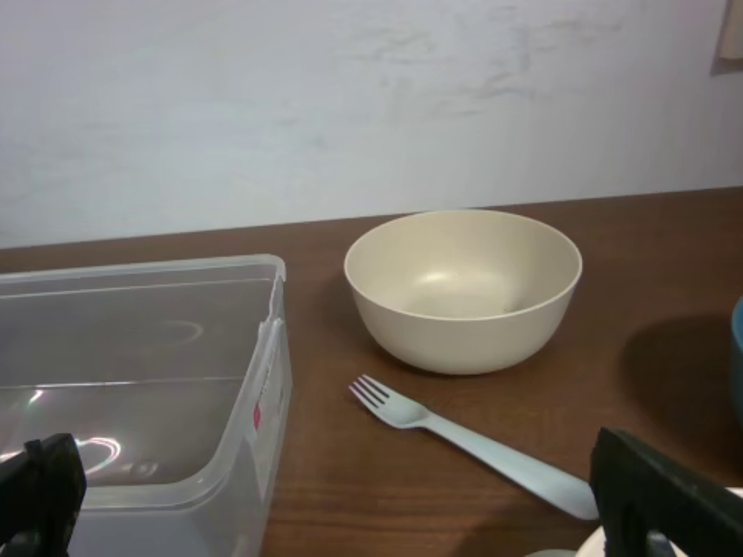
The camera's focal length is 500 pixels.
The white fork on the left side of the tool?
Answer: No.
Measure how far the container located at x=127, y=356 is from the gripper's fingertips. Report lengths in millimetres. Roughly is fine. Tell me briefly.
Answer: I estimate 326 mm.
How far forward, along the gripper's axis, is the white fork from the tips of the jaws in millimetres? Roughly is fine. Tell me briefly.
Answer: Something like 121 mm.
